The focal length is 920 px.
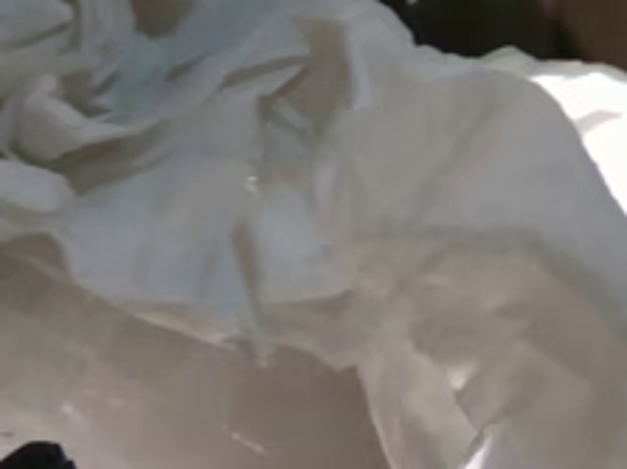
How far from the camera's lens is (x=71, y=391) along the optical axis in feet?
0.486

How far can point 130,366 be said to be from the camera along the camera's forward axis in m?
0.151

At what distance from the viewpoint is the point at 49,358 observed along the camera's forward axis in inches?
5.72

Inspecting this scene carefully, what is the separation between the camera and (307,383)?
16.6 centimetres

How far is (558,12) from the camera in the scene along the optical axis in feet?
0.549

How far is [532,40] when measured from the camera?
0.168 m
